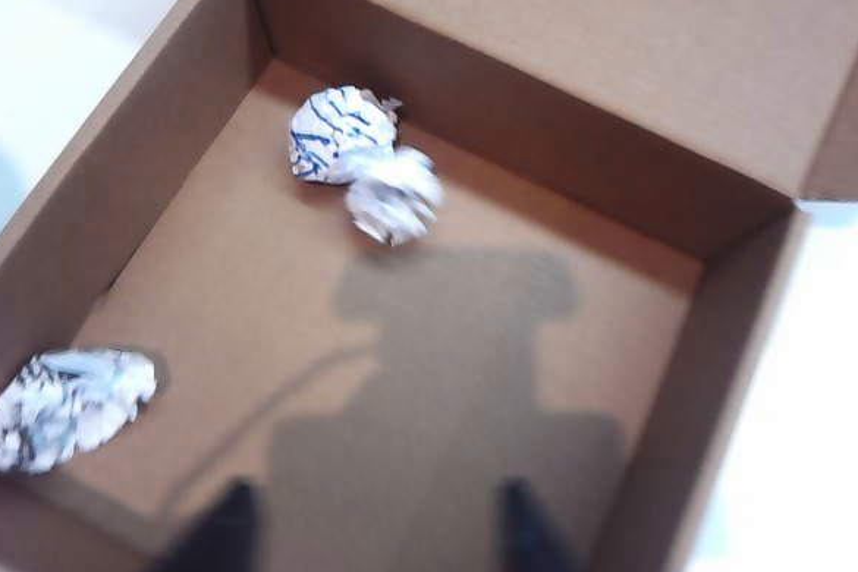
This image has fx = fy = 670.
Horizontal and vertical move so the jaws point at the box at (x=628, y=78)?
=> right 0.063 meters, then up 0.016 meters
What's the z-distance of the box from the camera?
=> 0.210 meters
